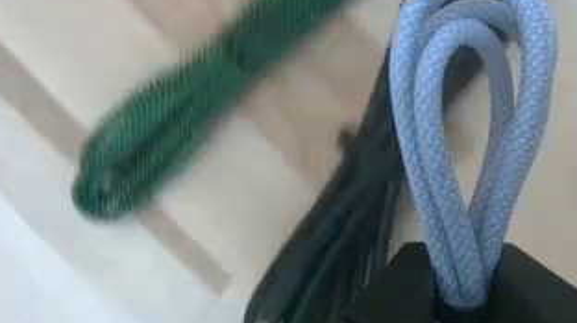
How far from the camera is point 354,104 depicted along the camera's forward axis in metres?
0.181

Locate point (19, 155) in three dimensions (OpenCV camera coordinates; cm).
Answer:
(-9.2, -0.2, 23.1)

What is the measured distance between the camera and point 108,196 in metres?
0.204

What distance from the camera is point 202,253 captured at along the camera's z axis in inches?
8.23

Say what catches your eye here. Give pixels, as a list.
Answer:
- pale blue-white cable (470, 104)

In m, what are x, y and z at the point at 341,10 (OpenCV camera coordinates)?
(0.016, -0.045, 0.177)

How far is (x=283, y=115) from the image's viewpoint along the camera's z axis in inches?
7.48

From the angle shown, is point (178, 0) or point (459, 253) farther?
point (178, 0)

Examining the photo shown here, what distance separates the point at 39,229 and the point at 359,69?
132 mm

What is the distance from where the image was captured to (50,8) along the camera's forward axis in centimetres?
21.7

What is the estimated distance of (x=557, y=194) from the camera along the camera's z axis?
16.1 centimetres

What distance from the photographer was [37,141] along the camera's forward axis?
227 mm

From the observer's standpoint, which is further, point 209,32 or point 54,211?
point 54,211

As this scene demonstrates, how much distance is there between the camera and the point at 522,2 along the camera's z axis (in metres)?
0.086

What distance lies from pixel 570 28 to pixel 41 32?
0.171m

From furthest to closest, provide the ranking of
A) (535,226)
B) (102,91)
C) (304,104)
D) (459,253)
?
(102,91)
(304,104)
(535,226)
(459,253)

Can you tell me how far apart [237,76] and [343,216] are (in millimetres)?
51

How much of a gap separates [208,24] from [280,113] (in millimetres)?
36
